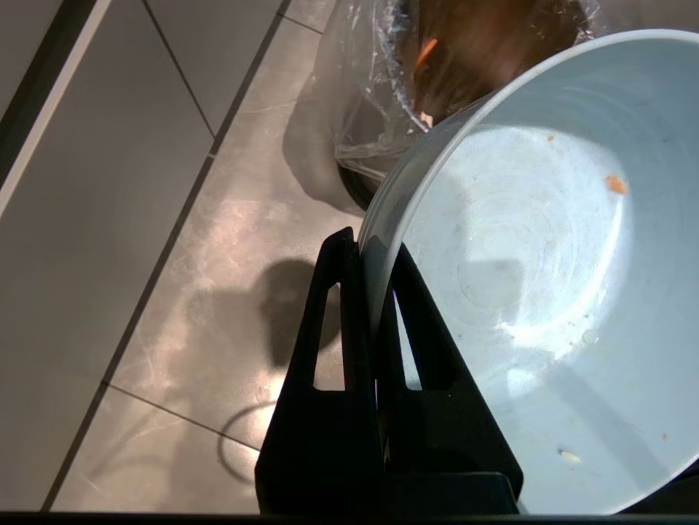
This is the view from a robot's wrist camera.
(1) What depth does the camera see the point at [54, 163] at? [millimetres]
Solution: 283
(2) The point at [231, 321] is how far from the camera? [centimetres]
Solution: 67.5
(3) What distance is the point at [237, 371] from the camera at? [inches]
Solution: 26.5
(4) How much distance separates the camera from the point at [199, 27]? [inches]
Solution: 16.0
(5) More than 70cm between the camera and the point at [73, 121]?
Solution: No
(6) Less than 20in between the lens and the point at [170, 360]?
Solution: No
